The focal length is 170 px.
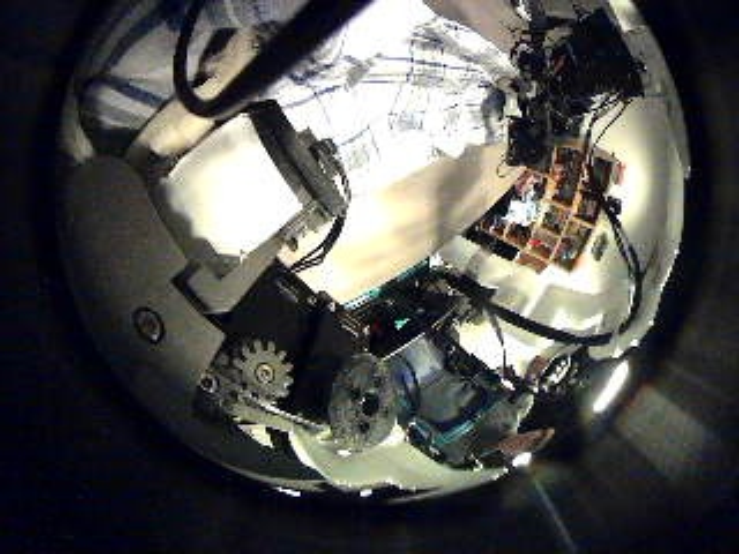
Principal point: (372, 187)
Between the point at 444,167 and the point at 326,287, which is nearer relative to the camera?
the point at 326,287

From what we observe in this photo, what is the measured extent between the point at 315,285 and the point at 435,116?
0.29m

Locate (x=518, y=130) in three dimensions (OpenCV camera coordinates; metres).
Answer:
(0.225, -0.087, 0.211)

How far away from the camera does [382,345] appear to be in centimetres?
38.3

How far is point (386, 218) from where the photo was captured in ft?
0.85

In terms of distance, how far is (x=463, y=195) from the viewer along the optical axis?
359 mm

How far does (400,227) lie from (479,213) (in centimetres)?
29.9

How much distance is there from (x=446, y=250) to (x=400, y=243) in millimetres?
280

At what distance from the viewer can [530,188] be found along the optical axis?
1.32 metres

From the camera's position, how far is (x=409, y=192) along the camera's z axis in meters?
0.27

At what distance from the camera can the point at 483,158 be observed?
36.8 centimetres

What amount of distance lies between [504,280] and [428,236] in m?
0.26

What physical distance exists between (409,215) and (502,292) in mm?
348

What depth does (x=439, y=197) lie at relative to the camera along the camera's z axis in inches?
12.41

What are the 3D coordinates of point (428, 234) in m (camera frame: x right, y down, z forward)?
(0.111, 0.094, 0.332)

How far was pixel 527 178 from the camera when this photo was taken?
1293 millimetres

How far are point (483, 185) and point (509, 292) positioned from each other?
0.28 meters

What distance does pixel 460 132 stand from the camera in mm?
239

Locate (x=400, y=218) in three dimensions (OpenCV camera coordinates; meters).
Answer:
(0.045, 0.050, 0.276)
